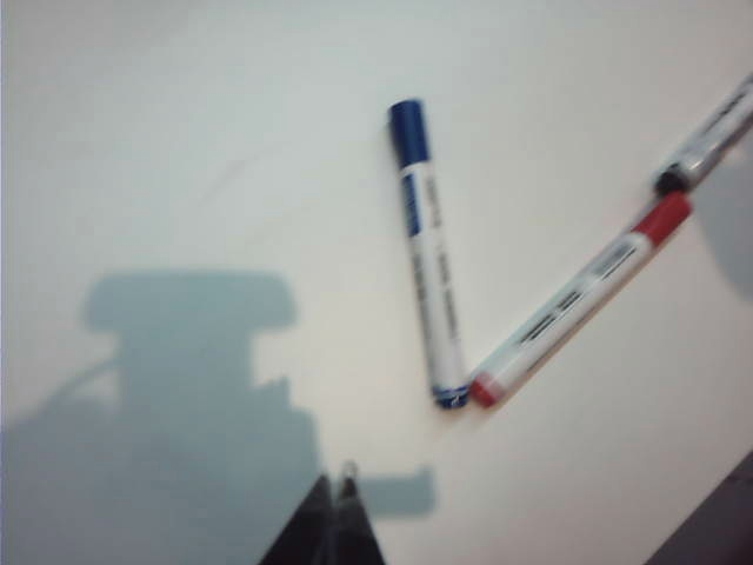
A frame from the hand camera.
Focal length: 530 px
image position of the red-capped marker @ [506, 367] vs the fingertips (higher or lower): higher
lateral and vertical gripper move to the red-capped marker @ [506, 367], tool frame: right by 6 centimetres / down by 7 centimetres
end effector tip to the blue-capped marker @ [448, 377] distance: 15 centimetres
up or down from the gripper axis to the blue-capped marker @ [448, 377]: down
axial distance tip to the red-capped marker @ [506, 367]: 13 centimetres
